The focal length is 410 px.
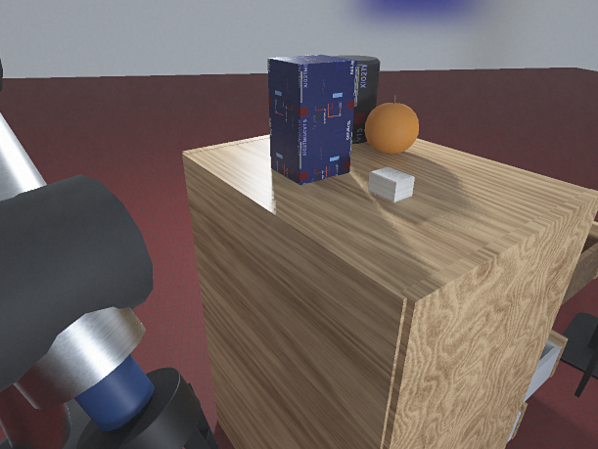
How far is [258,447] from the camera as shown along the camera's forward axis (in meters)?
0.628

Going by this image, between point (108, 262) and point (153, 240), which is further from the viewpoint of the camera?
point (153, 240)

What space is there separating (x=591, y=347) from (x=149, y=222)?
1.385 m

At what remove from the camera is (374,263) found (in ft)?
1.026

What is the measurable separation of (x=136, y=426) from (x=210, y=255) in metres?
0.307

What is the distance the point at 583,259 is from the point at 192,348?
0.793 meters

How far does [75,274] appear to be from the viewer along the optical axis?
9.25 inches

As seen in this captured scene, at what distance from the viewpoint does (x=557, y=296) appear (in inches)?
18.92

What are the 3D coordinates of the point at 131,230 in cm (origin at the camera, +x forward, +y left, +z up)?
(26.3, 10.7, -0.4)

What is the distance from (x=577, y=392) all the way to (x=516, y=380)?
1.040ft

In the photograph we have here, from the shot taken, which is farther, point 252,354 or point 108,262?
point 252,354

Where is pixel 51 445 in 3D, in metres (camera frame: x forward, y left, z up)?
(0.594, 0.357, -0.319)

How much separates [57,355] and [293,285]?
0.680 ft

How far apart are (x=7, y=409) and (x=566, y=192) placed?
2.351 feet

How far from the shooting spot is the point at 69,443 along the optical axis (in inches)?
24.46

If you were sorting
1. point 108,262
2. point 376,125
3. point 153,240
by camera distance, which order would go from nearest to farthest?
point 108,262, point 376,125, point 153,240

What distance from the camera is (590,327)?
1017 mm

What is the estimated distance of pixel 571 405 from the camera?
0.829 meters

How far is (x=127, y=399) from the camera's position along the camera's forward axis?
27.2 cm

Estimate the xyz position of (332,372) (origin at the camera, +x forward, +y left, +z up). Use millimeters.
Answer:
(380, -31, -137)

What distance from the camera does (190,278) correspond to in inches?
47.54

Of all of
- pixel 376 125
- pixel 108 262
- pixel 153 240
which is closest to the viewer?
pixel 108 262
